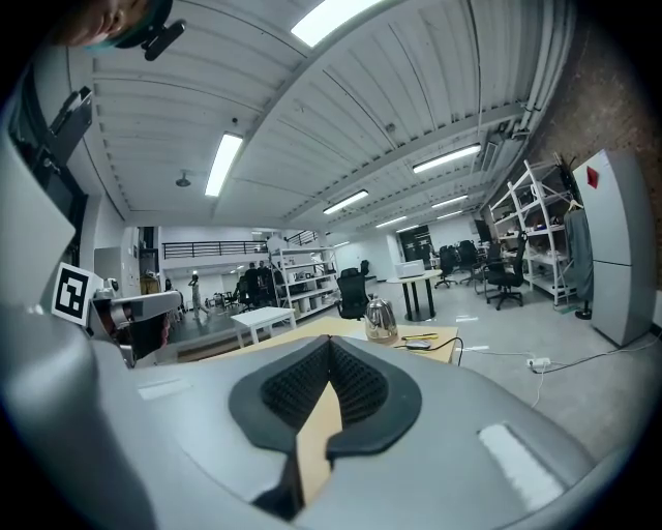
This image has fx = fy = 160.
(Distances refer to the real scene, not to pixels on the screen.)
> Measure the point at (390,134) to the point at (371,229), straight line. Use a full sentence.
The distance of the point at (390,134) from the point at (371,229) is about 3.61 m.
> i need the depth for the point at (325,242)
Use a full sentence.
Measured from the camera, the point at (325,242) is 5.23 m away.
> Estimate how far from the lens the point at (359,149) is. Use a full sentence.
Relative to the camera, the point at (359,149) sits at a depth of 2.12 m.
